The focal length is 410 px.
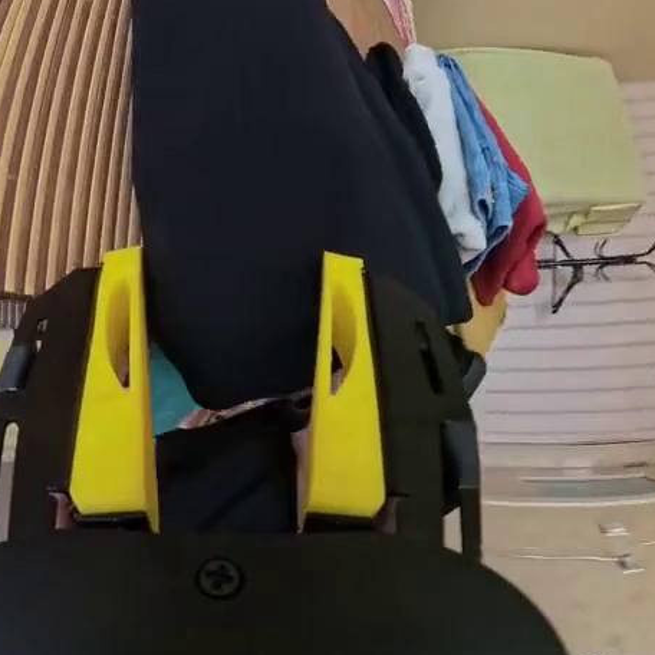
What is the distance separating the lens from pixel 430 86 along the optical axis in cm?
58.7

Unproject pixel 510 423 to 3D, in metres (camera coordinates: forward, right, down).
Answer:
(2.424, 1.142, 0.604)

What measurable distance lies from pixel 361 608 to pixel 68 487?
51 millimetres

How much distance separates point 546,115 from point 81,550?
2483 millimetres

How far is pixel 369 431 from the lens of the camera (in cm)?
8.0

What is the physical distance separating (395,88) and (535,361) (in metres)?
2.196

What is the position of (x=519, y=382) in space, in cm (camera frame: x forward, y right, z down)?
(240.7, 118.0, 35.9)

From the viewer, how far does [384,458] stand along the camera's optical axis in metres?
0.076

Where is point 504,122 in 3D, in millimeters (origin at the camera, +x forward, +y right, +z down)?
(1905, 988, -1023)

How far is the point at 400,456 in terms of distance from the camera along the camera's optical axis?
0.253ft

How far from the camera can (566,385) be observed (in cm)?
228.1

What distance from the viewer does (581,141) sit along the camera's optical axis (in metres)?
1.853

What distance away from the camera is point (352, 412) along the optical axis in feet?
0.269

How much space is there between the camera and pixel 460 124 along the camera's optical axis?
0.572 meters

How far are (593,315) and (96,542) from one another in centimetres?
268.8

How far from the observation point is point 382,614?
0.165 feet

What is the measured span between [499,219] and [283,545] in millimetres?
580
